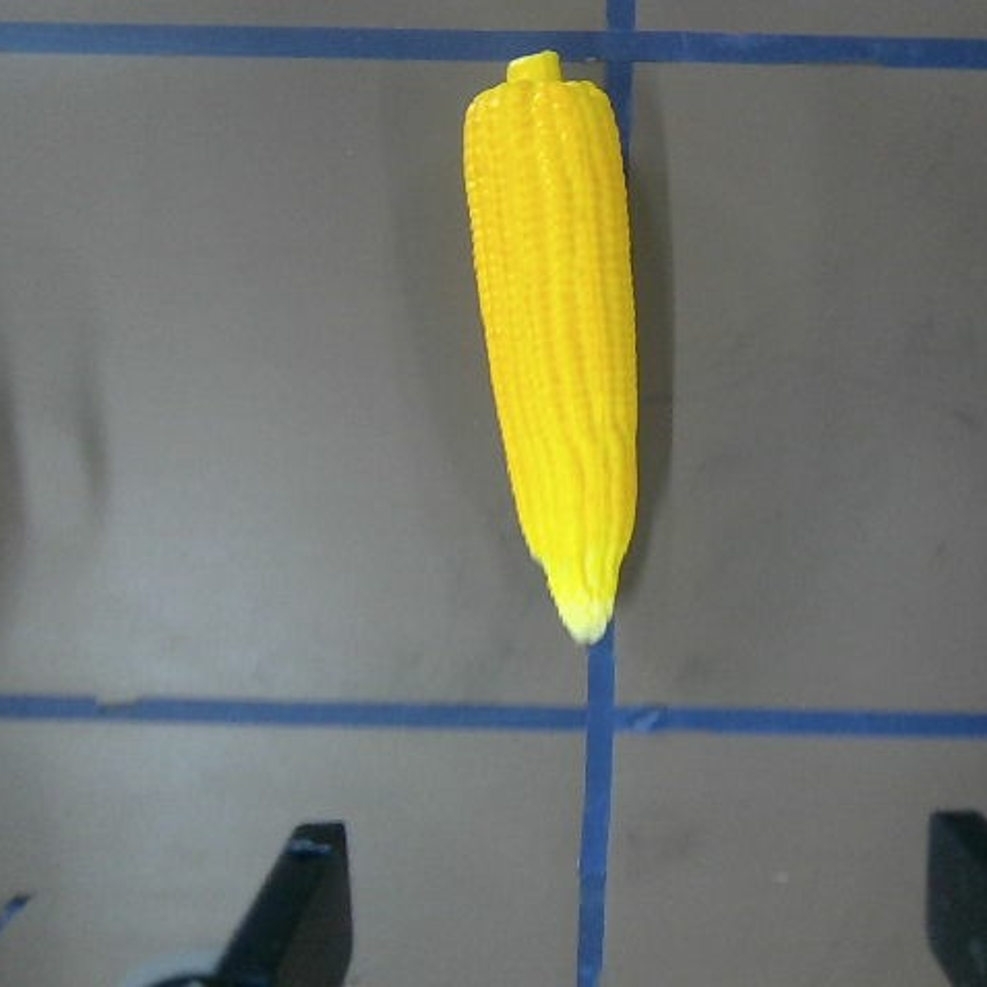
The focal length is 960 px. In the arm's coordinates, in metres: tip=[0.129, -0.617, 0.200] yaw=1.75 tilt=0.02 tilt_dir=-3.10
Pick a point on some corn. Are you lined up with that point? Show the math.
Corn: pixel (545, 181)
Spot straight below the gripper: (599, 621)
Offset right in the image: about -0.014 m
Offset up in the image: about 0.141 m
Image right, in the arm's axes = (cos(yaw), sin(yaw)) = (cos(1.75), sin(1.75)) = (-0.178, 0.984)
Image up, in the arm's axes = (-sin(yaw), cos(yaw)) = (-0.984, -0.178)
Move = offset right * image right + offset up * image up = -0.014 * (-0.178, 0.984) + 0.141 * (-0.984, -0.178) = (-0.136, -0.039) m
New position = tip + move = (0.129, -0.617) + (-0.136, -0.039) = (-0.007, -0.656) m
Length of the move = sqrt((-0.136)^2 + (-0.039)^2) = 0.141 m
Lined up (within 0.02 m)? 0.141 >= 0.02, so no
